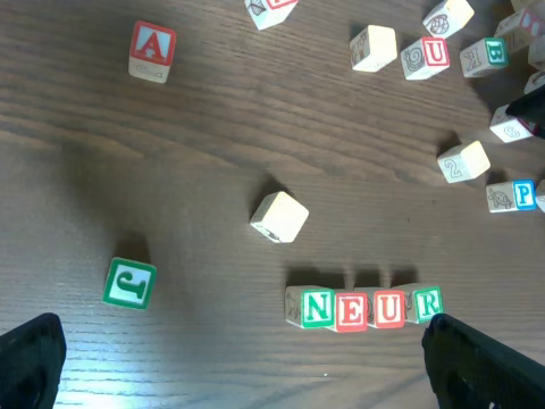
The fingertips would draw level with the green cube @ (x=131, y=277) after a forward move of 13cm.
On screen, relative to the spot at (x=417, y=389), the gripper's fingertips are higher.
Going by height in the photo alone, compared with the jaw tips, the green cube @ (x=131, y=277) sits higher.
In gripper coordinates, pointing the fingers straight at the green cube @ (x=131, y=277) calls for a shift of 7cm left and 8cm down.
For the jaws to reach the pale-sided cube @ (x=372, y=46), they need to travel 12cm right, 6cm up and 29cm forward.
